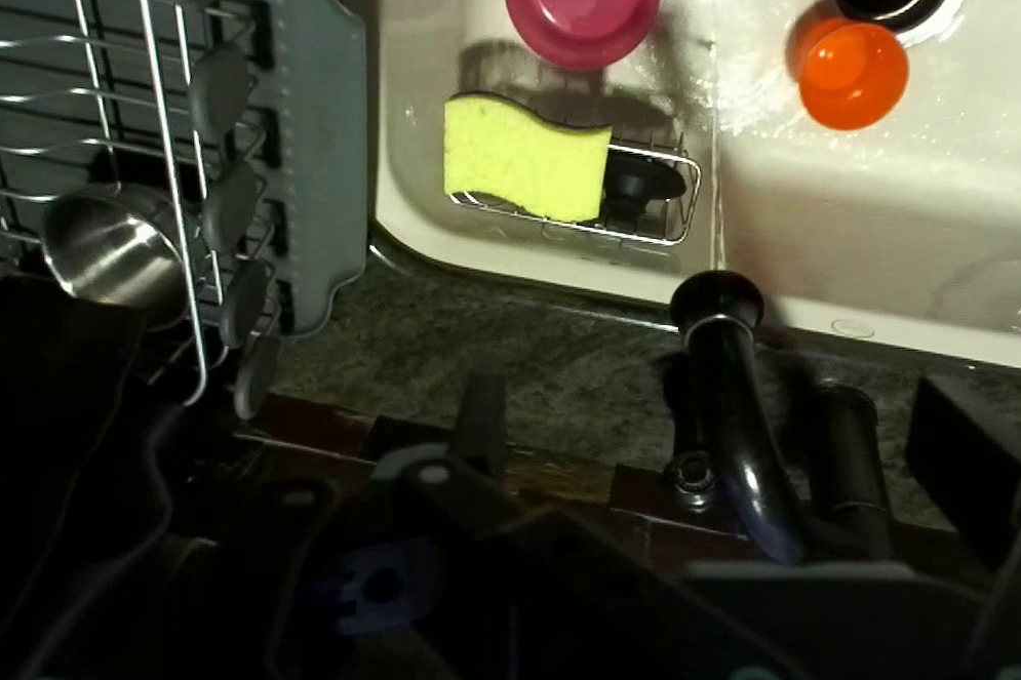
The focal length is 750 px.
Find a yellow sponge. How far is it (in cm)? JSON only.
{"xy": [518, 158], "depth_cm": 52.4}
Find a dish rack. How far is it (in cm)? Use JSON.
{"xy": [62, 48], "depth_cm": 42.8}
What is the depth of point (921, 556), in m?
0.566
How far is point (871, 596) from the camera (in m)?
0.092
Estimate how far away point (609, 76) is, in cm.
64.3
